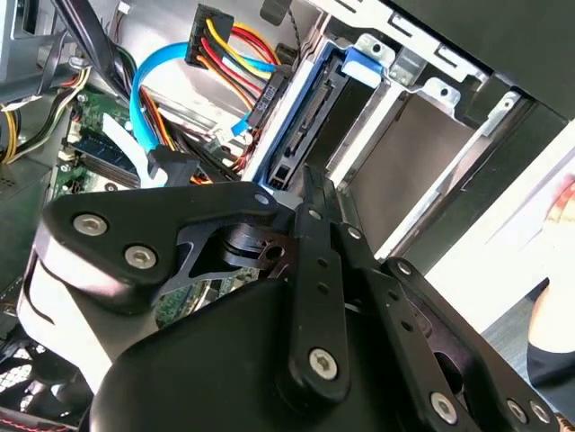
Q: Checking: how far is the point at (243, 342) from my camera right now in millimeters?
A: ~69 millimeters
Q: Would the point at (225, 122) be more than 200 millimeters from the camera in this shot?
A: yes
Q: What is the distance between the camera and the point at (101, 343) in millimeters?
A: ~62 millimeters
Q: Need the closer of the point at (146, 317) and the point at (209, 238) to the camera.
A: the point at (146, 317)
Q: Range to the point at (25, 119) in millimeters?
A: ~315 millimeters
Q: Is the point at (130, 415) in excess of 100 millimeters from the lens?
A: no
